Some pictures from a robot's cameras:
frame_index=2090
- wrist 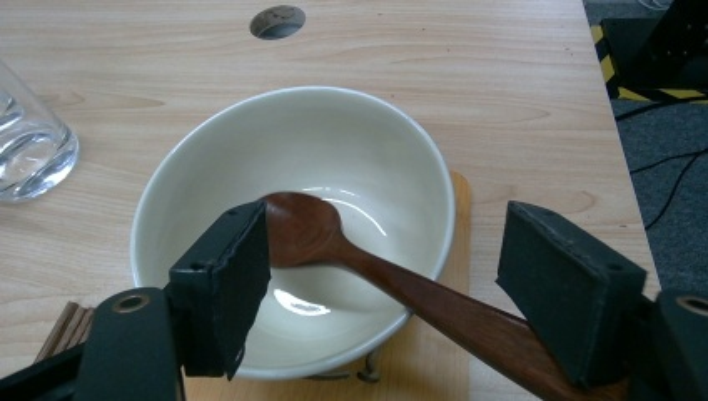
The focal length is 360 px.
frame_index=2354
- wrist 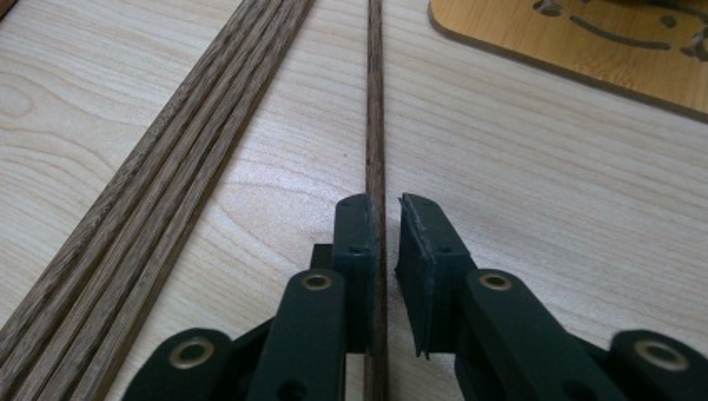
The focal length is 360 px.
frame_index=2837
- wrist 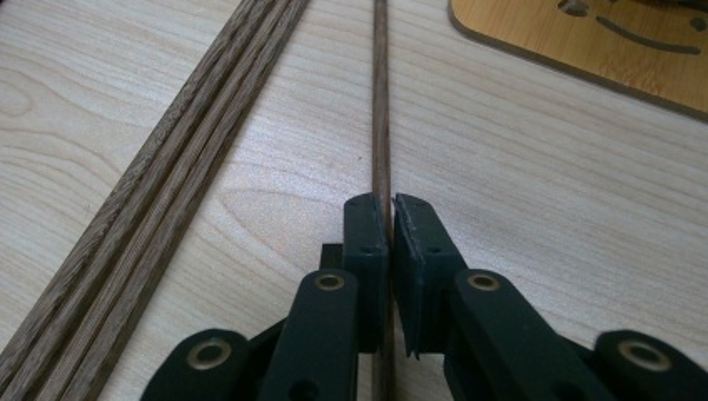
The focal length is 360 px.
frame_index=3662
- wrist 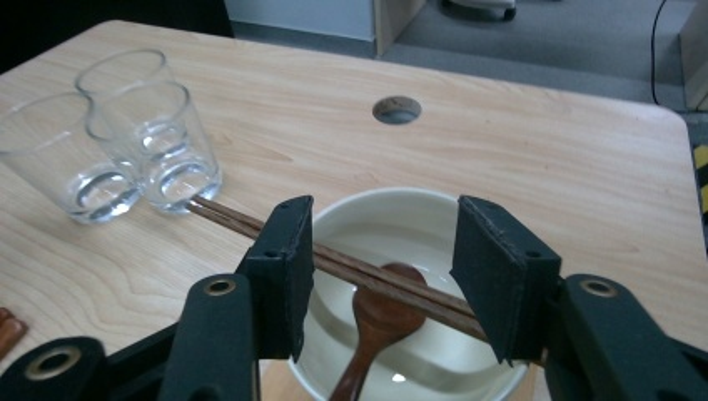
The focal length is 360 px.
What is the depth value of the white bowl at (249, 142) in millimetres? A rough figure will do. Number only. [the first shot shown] 173
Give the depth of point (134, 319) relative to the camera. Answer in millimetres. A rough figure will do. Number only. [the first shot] 60
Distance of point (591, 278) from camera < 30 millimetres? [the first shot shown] no
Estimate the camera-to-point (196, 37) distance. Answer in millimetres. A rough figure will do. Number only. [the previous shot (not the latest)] 138
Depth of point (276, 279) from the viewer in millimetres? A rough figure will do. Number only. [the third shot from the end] 113
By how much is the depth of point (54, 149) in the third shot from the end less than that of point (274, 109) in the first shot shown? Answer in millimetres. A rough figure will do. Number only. 37
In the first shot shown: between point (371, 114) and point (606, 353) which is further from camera point (371, 114)
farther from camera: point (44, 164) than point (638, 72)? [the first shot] no
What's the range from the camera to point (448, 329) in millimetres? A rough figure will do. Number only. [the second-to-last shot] 74
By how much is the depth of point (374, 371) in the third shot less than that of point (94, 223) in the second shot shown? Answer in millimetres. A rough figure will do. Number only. 31
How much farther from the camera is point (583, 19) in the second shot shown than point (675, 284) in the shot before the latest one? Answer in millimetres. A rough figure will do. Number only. 29
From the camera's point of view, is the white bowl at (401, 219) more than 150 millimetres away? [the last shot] yes
